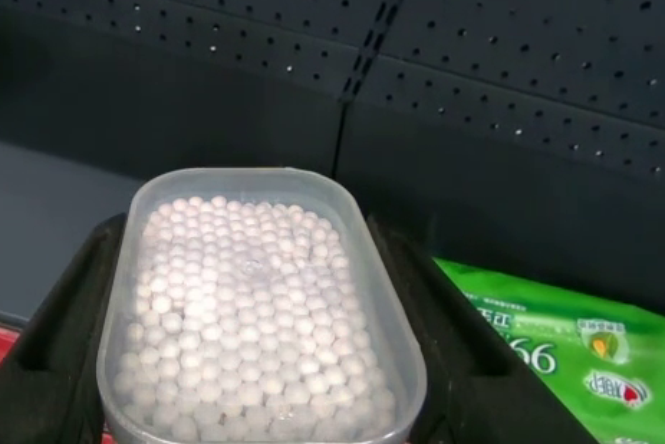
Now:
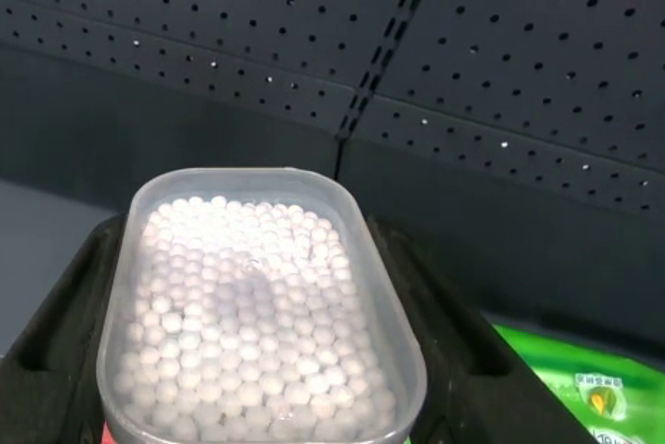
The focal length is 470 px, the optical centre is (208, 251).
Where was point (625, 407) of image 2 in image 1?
[627, 351]
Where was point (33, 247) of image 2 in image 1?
[36, 209]
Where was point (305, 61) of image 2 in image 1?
[307, 19]
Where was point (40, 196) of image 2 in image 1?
[42, 159]
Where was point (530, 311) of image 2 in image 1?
[534, 270]
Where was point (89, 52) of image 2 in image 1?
[89, 16]
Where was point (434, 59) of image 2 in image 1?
[439, 15]
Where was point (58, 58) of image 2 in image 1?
[57, 23]
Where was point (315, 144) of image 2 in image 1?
[317, 111]
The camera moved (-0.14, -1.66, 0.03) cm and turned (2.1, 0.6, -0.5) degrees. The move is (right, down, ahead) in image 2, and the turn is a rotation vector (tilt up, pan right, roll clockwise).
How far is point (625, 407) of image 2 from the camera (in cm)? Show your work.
Same point in image 1: (627, 351)
Lens distortion: small
With the camera's turn undone = (627, 351) rotated by (-2.1, -0.6, 0.5) degrees = (621, 372)
Shift in y = 372 − 407 = -35 px
Pixels from centre = 372 − 251 = 121 px
Depth = (focal length × move down − pixels from centre × move ahead) ÷ shift = (470 × (-1.66) − 121 × 0.03) ÷ (-35) = (-780.2 − 3.63) ÷ (-35) = -783.83 ÷ (-35) = 22.4 cm
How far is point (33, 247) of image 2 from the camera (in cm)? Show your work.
Same point in image 1: (36, 209)
Lens distortion: small
With the camera's turn undone = (36, 209) rotated by (-2.1, -0.6, 0.5) degrees = (31, 225)
Shift in y = 225 − 247 = -22 px
Pixels from centre = 225 − 251 = -26 px
Depth = (focal length × move down − pixels from centre × move ahead) ÷ shift = (470 × (-1.66) − (-26) × 0.03) ÷ (-22) = (-780.2 − (-0.78)) ÷ (-22) = -779.42 ÷ (-22) = 35.4 cm
